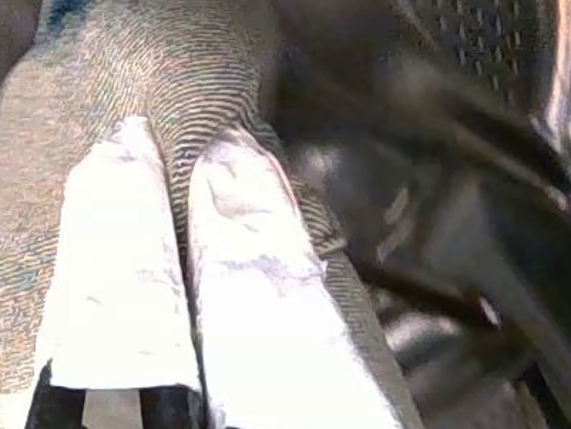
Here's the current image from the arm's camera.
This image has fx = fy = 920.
(1) Tell me the distance from the viewpoint to the point at (0, 13). Measure in inches. Round it. Return JSON.
Solution: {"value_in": 23}
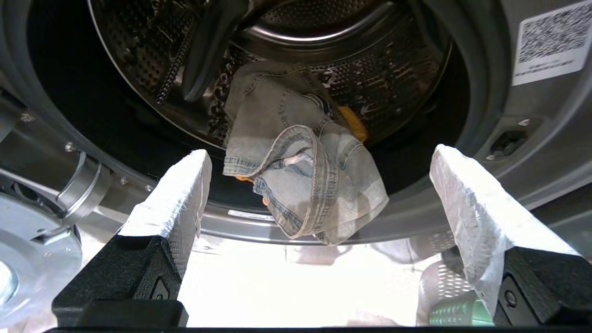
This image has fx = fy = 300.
(2) Tell me the distance from the viewpoint to the point at (249, 312). Measure in inches. Round it. Return JSON.
Solution: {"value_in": 30}
